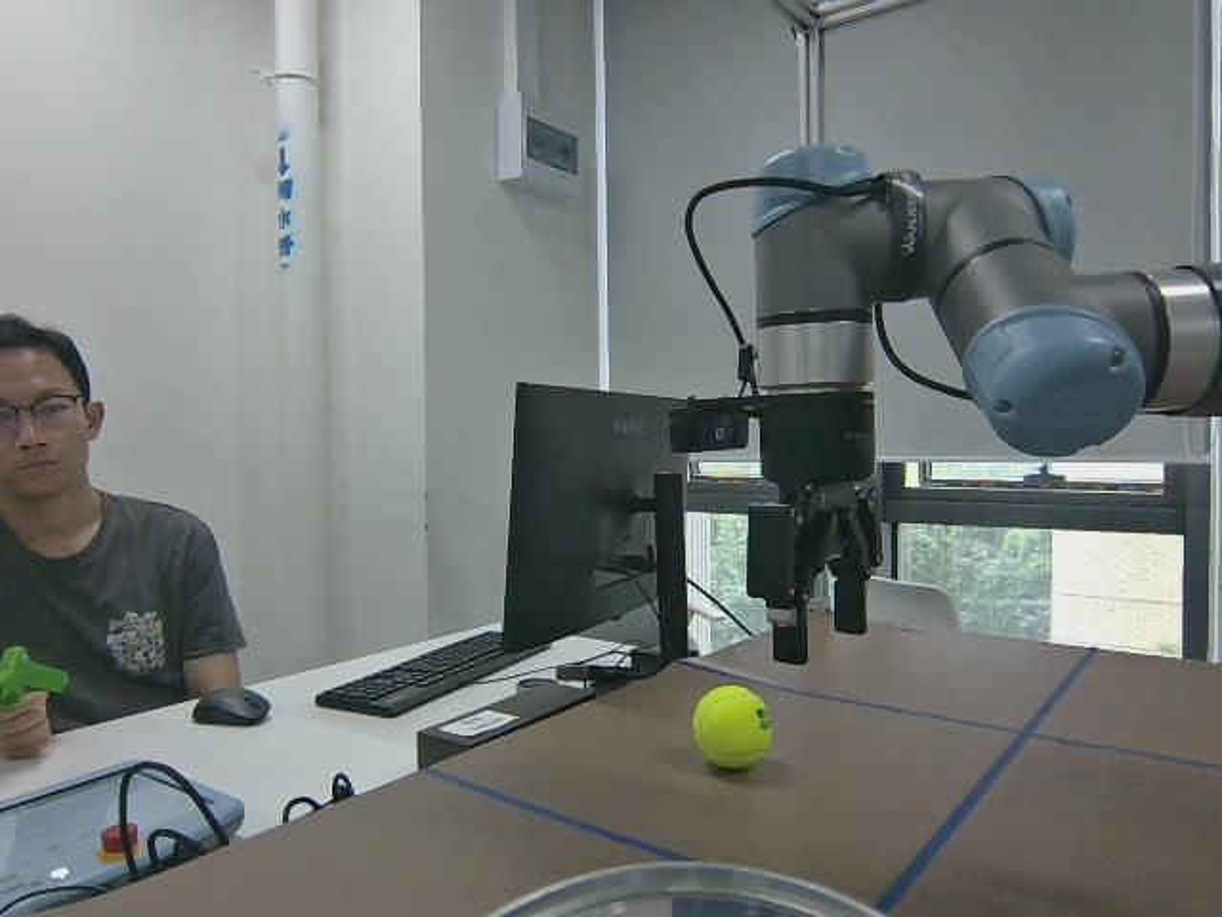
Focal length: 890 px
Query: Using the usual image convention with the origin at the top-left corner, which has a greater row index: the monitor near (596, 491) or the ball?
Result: the ball
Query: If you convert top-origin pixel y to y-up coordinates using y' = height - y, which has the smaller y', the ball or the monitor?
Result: the ball
